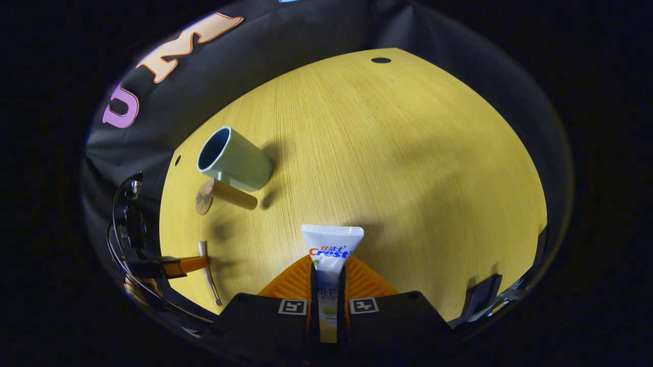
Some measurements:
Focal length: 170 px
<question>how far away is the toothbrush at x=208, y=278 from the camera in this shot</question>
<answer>224mm</answer>
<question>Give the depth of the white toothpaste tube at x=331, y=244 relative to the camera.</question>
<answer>114mm</answer>
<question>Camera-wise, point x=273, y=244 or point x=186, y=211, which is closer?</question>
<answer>Point x=273, y=244</answer>
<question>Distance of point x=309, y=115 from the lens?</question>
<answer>277mm</answer>
